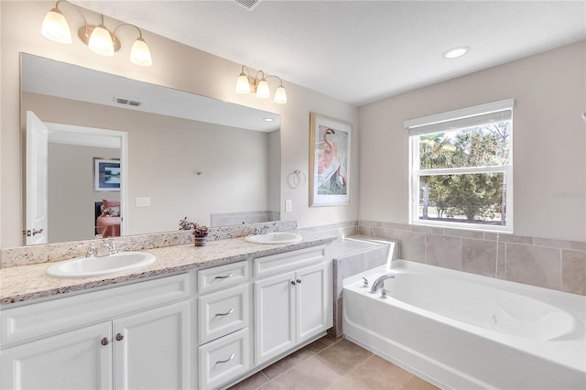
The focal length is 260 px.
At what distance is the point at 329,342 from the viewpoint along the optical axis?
7.31ft

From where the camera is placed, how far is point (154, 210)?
1807mm

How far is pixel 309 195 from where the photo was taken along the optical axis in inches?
110

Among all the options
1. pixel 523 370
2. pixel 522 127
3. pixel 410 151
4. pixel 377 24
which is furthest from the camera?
pixel 410 151

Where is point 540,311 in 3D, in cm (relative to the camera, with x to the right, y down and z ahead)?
(185, 87, 197)

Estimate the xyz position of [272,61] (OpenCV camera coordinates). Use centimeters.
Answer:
(-17, -111, 219)

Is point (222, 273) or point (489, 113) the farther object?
point (489, 113)

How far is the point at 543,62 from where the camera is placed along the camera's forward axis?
205 cm

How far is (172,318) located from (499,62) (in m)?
3.07

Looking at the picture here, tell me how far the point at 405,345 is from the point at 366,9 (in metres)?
2.25

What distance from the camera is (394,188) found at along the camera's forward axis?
3.02 metres

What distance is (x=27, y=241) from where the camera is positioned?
141 centimetres

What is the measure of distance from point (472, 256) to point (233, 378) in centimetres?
226

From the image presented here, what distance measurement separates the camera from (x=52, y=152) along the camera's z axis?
1474 mm

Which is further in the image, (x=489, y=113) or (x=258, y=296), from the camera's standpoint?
(x=489, y=113)

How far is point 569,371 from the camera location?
129cm

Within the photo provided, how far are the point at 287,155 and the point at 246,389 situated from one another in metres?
1.88

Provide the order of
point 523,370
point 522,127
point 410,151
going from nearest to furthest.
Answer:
point 523,370, point 522,127, point 410,151

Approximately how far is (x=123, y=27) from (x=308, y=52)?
125 cm

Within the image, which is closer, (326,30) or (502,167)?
(326,30)

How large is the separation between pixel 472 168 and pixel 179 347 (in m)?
2.74

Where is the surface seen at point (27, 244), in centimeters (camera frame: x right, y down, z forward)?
(-142, 27, 140)

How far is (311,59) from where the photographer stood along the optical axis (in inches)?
85.5
